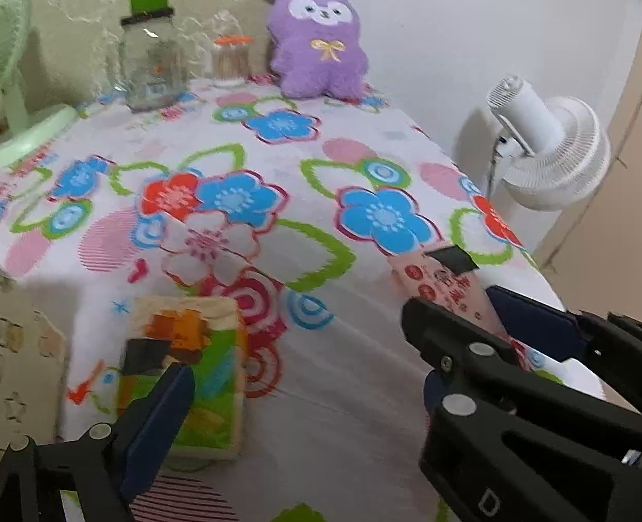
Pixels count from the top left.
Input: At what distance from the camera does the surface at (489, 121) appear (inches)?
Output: Somewhere near 25.6 in.
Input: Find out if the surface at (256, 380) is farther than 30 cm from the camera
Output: no
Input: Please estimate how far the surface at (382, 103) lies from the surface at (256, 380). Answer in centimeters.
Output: Just about 41.5 cm.
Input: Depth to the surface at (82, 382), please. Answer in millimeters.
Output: That's 122 mm.
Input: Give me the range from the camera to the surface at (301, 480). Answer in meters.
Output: The camera is 0.112 m from the surface at (301, 480).
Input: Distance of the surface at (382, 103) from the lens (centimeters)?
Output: Estimated at 41.7 cm.
